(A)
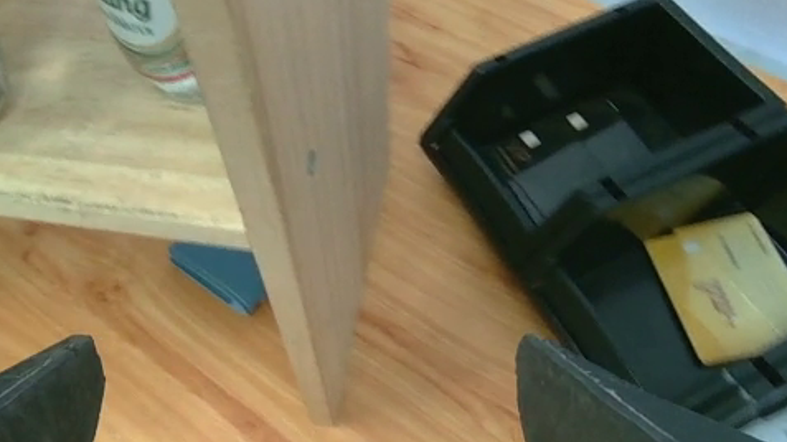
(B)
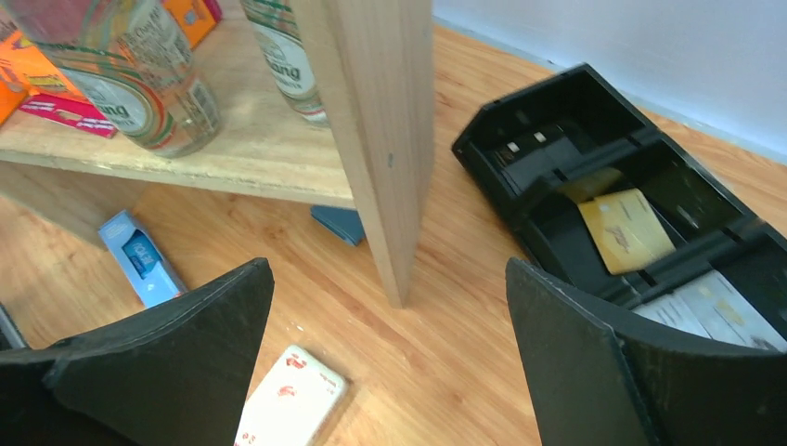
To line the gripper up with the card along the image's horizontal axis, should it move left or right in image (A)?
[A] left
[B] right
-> B
